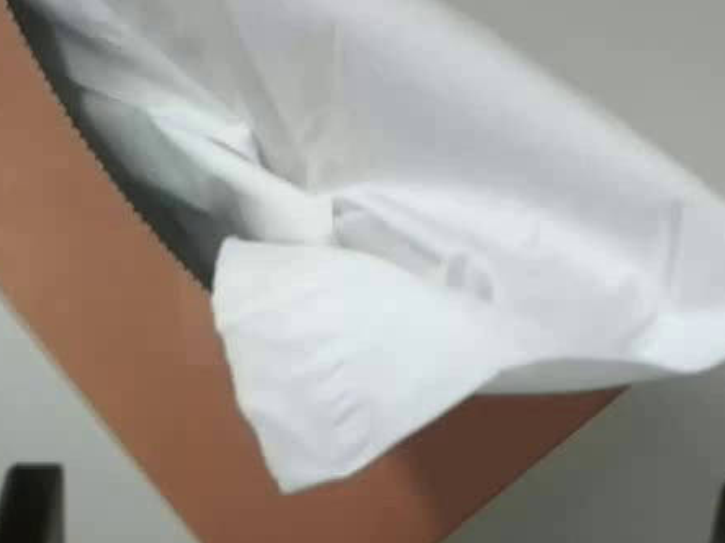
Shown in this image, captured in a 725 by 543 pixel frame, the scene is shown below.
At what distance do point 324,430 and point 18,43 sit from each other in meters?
0.127

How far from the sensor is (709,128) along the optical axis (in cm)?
46.7

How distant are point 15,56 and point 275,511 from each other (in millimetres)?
124

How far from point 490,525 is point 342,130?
229 mm

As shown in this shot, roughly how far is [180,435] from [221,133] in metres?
0.072

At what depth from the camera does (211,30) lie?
0.857 ft

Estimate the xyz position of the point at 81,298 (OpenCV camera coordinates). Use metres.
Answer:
(-0.066, 0.006, 0.277)

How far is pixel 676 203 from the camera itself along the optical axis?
20.8 centimetres

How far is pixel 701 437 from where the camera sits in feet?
1.525

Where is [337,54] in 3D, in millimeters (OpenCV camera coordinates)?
(-6, -42, 242)

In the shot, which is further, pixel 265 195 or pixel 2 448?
pixel 2 448

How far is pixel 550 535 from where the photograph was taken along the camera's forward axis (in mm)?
448

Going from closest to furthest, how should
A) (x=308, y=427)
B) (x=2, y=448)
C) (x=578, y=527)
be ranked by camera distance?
(x=308, y=427), (x=2, y=448), (x=578, y=527)

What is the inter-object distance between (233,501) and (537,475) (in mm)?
186

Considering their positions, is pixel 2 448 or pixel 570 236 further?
pixel 2 448

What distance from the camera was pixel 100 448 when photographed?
1.315 feet

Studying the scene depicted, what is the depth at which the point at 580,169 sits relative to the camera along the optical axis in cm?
21.9

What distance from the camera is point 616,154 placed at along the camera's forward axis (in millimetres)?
216

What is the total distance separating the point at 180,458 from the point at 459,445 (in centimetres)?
6.9

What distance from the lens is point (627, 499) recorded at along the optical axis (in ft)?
1.498

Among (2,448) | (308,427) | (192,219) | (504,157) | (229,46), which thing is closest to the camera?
(308,427)

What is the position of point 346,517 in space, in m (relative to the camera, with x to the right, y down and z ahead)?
(-0.004, 0.061, 0.294)

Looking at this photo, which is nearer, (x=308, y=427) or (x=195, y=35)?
(x=308, y=427)
